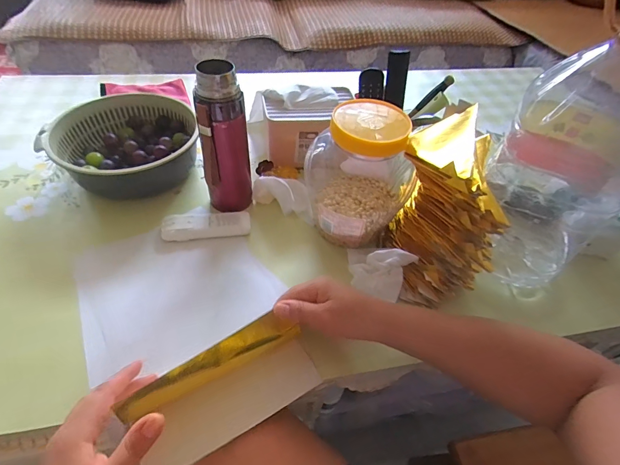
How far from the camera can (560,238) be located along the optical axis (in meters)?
0.504

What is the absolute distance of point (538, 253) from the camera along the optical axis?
539mm

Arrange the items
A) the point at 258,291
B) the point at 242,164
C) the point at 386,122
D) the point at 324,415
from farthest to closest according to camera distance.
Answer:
the point at 324,415 → the point at 242,164 → the point at 258,291 → the point at 386,122

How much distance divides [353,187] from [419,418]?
0.600 meters

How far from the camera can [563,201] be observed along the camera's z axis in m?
0.529

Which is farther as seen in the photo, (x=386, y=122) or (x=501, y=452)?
(x=501, y=452)

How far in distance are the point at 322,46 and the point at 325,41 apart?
0.99 inches

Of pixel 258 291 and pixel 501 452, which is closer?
pixel 258 291

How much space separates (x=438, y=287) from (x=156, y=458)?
36.1 cm

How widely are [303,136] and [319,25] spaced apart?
0.957m

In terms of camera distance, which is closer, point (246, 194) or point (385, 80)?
point (246, 194)

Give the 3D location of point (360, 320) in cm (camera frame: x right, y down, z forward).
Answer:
(5.2, 9.0, 35.9)

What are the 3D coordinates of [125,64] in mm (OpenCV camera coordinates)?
(-629, -572, 1185)

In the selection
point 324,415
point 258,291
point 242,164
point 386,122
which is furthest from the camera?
point 324,415

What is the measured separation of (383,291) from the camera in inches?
18.39

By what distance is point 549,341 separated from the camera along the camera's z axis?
1.141 feet

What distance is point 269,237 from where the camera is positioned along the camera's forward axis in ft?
1.734

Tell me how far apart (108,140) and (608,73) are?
29.94 inches

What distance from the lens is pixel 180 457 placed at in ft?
1.048

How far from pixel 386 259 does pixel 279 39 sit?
1.069 metres

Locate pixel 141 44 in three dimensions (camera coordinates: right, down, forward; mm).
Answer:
(-565, -629, 1166)

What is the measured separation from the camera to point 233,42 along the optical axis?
47.29 inches

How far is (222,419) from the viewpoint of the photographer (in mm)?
348
